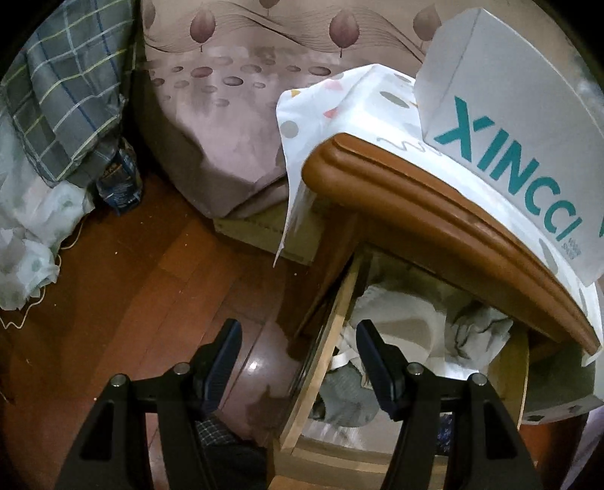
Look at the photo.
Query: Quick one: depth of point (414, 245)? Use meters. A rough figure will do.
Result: 0.16 meters.
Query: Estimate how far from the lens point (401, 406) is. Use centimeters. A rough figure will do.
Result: Estimated at 6 centimeters.
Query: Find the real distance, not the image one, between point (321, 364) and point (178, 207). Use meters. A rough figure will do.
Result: About 0.67 meters.
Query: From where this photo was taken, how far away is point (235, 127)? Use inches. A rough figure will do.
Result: Around 16 inches.
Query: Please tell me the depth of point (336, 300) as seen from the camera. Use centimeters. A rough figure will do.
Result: 24 centimeters.
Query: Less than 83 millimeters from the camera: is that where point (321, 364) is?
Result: no
